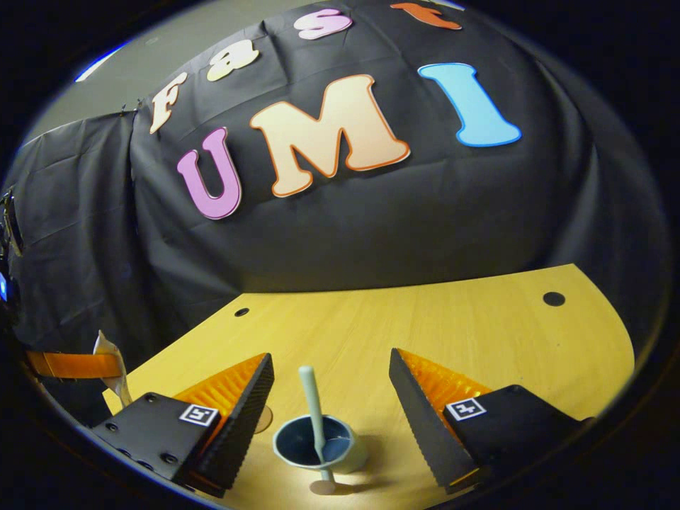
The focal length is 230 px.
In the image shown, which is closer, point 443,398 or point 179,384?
point 443,398

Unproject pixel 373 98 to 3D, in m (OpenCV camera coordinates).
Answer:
(0.090, -0.449, 0.441)

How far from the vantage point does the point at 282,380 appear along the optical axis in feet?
1.117

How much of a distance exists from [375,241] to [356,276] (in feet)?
0.411

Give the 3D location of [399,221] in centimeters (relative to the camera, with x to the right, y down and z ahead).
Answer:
(14.4, -9.3, 53.4)

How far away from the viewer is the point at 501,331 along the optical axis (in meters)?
0.293

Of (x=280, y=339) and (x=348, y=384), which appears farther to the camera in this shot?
(x=280, y=339)

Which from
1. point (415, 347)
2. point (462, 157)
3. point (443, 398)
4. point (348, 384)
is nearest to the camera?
point (443, 398)

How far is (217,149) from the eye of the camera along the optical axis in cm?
57.6

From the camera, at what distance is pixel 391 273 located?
0.588 m

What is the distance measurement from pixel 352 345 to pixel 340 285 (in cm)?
27.0

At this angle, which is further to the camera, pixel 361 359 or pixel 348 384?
pixel 361 359

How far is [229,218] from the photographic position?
675mm

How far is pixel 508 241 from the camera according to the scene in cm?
44.9

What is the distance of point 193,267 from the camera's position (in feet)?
2.421

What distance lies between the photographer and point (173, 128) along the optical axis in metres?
0.583

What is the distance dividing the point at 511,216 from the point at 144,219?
136.3 centimetres

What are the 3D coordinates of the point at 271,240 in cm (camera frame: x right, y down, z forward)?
(-20.5, -5.0, 66.2)

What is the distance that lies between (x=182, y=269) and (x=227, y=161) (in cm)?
50.5

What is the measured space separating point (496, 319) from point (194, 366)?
662mm

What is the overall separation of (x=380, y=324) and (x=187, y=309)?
32.85 inches

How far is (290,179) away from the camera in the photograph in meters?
0.573

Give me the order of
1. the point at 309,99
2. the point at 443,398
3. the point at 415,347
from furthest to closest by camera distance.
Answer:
the point at 309,99
the point at 415,347
the point at 443,398
